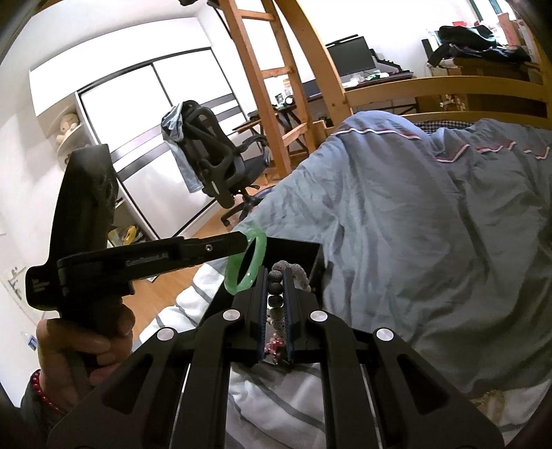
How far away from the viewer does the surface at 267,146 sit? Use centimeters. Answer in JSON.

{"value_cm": 166.6}

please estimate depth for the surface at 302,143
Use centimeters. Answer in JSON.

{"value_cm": 221.3}

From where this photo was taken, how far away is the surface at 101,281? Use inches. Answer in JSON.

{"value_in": 3.0}

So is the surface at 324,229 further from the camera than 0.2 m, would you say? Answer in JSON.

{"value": true}

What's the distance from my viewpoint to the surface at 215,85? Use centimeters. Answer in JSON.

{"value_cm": 218.7}

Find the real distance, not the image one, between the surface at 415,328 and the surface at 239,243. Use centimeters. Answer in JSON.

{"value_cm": 22.1}

